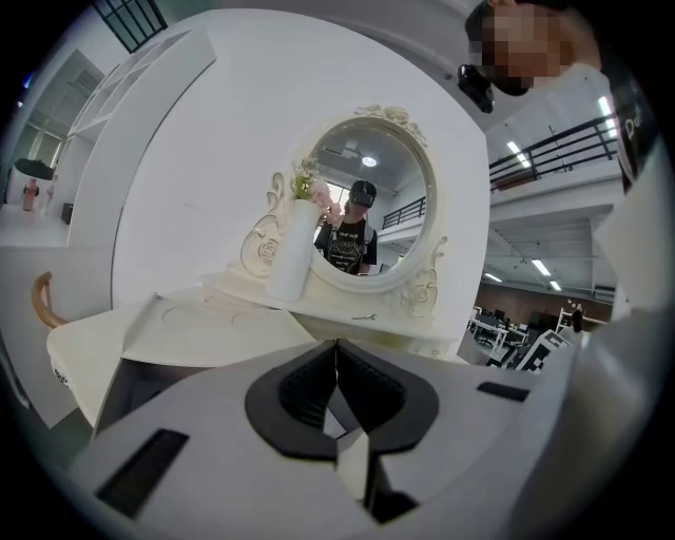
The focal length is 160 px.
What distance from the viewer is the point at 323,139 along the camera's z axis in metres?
0.436

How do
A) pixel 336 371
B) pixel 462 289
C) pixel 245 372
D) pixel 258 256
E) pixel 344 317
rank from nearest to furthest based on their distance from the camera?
pixel 245 372, pixel 336 371, pixel 344 317, pixel 258 256, pixel 462 289

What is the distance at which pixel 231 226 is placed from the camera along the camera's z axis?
1.376 ft

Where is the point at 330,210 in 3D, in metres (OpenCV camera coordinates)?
(-0.015, -0.149, 0.417)

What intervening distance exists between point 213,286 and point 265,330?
0.635 ft

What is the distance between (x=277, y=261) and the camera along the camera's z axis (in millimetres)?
360

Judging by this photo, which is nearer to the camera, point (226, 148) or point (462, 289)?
point (226, 148)

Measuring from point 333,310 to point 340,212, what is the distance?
271 mm

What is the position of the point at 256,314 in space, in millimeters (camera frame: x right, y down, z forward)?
(-147, 92, 269)

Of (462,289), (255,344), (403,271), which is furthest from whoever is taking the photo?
(462,289)

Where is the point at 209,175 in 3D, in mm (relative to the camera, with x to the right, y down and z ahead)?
(-423, -300, 404)

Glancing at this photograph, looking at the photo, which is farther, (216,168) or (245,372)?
(216,168)

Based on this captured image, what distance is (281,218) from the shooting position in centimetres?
42.5

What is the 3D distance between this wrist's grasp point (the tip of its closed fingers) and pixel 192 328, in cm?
20.6

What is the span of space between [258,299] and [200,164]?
20.92 inches

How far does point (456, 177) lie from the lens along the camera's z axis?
53.2 cm

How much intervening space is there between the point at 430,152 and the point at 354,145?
0.304m

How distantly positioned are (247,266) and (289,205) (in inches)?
8.27

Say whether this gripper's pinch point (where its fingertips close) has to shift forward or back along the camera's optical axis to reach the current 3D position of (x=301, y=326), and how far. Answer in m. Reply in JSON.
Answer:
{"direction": "forward", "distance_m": 0.163}

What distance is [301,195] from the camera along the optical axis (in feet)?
1.158

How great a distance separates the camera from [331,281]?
457 millimetres

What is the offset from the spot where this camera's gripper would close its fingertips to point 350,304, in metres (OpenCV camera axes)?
(0.037, 0.067, 0.368)

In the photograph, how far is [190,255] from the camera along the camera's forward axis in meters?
0.409

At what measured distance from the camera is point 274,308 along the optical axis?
321 mm

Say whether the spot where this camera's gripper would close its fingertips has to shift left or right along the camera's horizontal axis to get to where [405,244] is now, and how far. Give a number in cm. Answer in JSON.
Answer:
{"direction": "right", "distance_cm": 23.7}

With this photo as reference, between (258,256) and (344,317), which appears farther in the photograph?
(258,256)

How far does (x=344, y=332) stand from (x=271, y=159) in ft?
1.909
